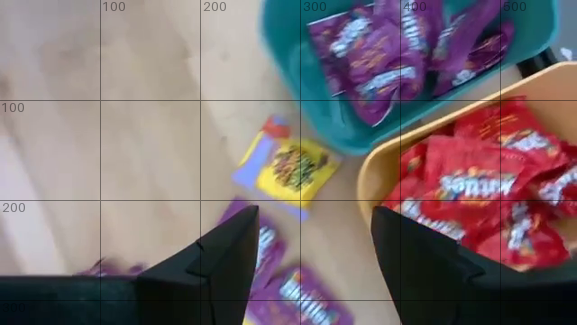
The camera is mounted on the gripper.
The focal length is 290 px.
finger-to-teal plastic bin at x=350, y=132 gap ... 18.8 cm
